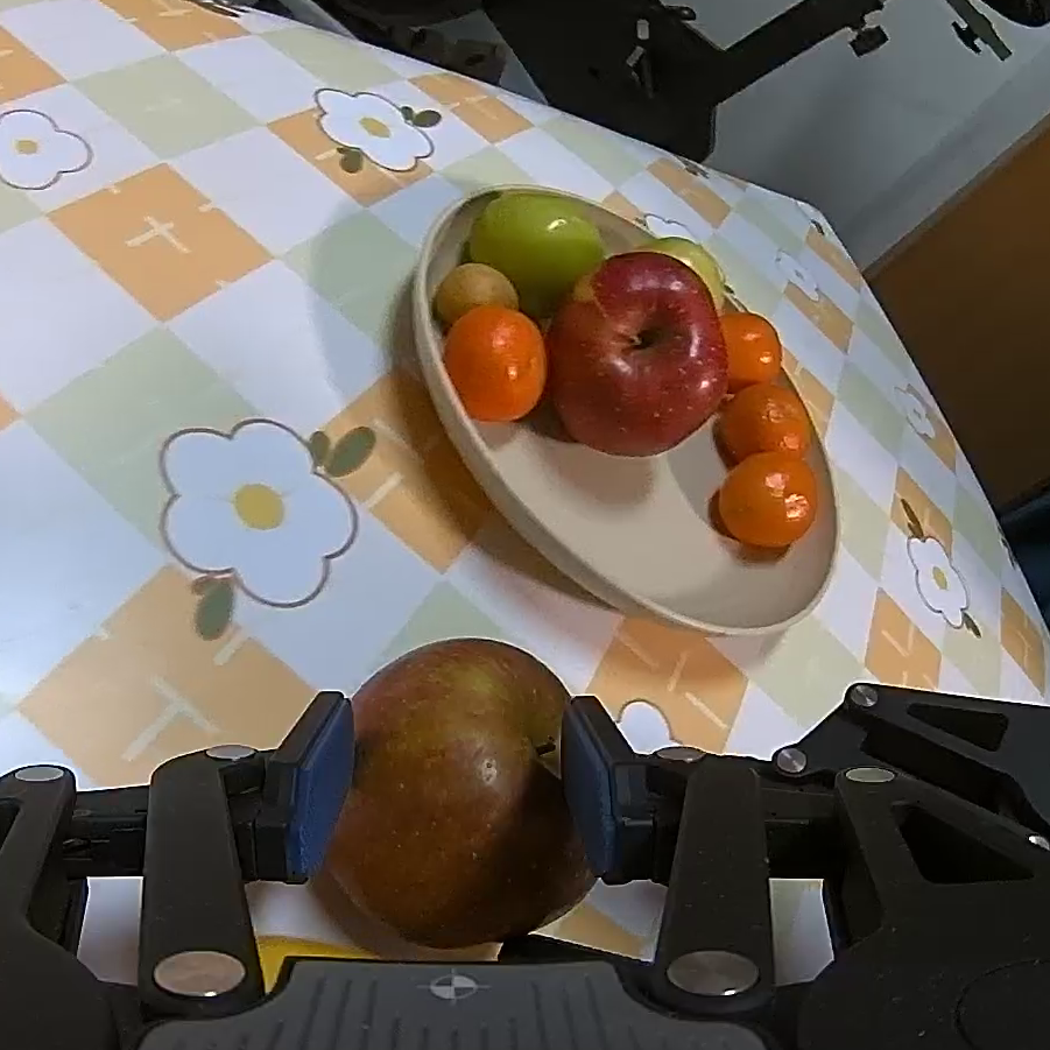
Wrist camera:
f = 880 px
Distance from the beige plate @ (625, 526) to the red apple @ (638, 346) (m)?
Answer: Estimated: 0.064m.
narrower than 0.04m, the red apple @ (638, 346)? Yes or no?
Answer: No.
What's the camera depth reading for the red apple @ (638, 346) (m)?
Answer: The depth is 0.267m.
